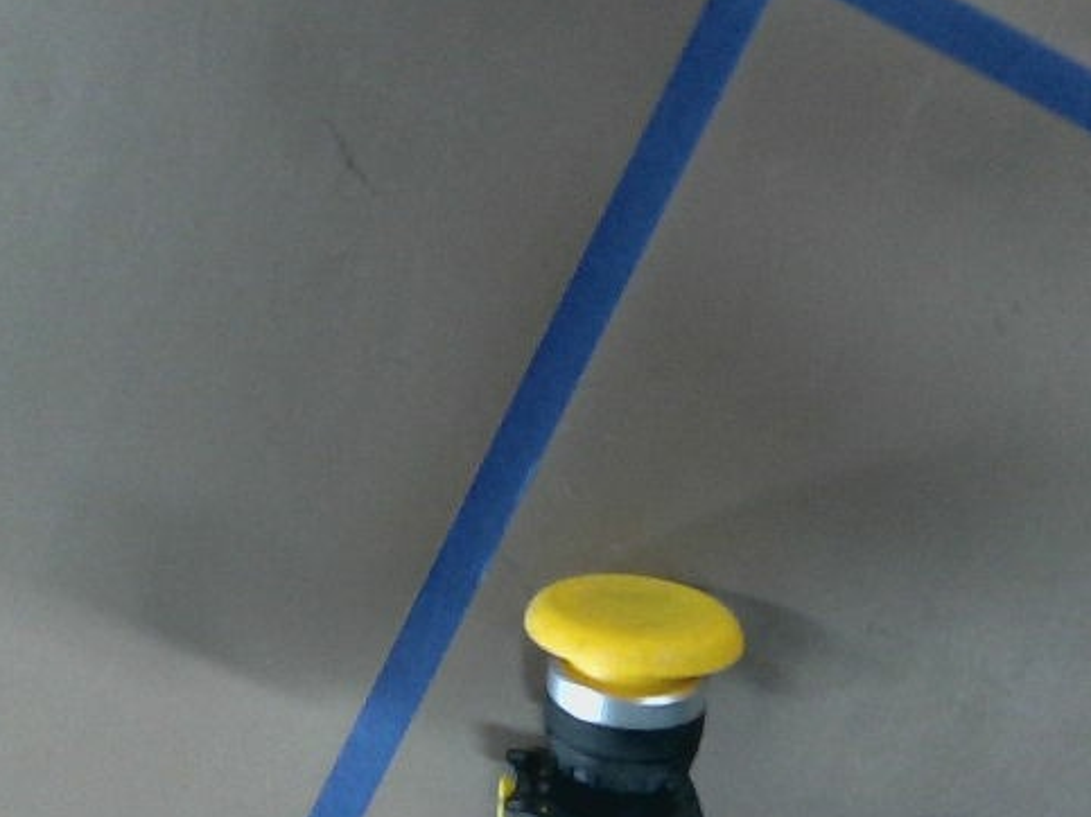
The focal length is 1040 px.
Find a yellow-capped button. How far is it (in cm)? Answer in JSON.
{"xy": [638, 633], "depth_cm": 17.2}
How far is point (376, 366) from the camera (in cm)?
19.5
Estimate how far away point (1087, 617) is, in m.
0.205
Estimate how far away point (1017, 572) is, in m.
0.203
